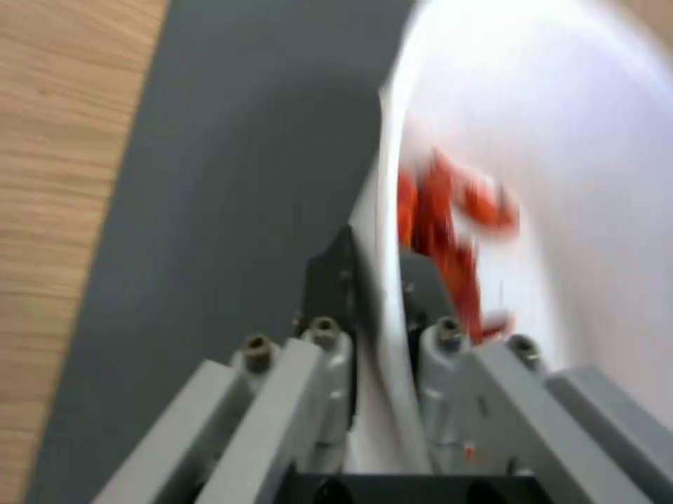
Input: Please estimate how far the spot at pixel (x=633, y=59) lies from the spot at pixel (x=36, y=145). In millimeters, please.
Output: Roughly 301 millimeters.
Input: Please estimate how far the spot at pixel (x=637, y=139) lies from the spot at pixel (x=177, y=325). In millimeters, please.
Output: Roughly 253 millimeters.
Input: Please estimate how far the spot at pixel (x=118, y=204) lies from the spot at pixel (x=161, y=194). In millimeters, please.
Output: Roughly 20 millimeters.
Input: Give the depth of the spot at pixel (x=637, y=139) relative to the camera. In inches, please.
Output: I'd estimate 7.3 inches.
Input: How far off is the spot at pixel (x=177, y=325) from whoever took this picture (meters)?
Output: The spot at pixel (x=177, y=325) sits about 0.158 meters away.
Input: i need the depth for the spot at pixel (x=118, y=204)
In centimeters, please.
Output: Approximately 16.6 centimeters.
